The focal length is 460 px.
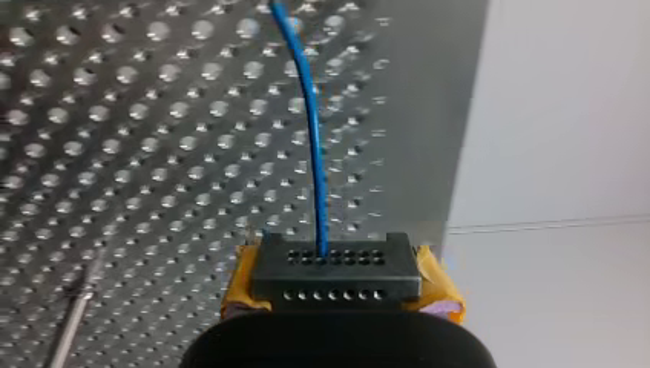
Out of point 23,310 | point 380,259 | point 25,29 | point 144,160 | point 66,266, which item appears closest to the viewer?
point 380,259

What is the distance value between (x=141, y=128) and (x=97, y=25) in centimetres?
5.3

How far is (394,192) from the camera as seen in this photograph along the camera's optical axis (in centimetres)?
28.2

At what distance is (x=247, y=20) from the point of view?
210mm

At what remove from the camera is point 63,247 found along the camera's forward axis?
29.1 centimetres

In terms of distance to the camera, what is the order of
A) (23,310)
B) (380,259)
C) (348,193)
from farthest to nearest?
(23,310) > (348,193) > (380,259)

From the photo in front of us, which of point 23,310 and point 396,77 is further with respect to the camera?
point 23,310

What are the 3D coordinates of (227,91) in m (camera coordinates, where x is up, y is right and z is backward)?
(0.053, -0.050, -0.231)

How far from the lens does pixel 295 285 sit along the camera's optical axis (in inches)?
4.29

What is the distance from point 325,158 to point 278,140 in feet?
0.096

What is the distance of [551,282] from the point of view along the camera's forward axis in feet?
2.337

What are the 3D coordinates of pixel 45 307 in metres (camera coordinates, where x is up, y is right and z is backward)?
(-0.078, -0.199, -0.326)

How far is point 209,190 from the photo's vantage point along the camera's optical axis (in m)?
0.270

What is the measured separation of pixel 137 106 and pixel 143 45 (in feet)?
0.108

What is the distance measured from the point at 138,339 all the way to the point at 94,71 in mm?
223

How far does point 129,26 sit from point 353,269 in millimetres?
164

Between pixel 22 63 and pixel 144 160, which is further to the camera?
pixel 144 160

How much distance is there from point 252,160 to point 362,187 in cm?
6.8

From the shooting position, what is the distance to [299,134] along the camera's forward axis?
25.0 cm

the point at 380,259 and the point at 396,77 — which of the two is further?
the point at 396,77

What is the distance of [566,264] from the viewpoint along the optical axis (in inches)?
27.81

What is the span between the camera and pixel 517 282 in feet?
2.353

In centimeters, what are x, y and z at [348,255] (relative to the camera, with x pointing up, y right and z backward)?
(-1.5, 0.6, -11.8)
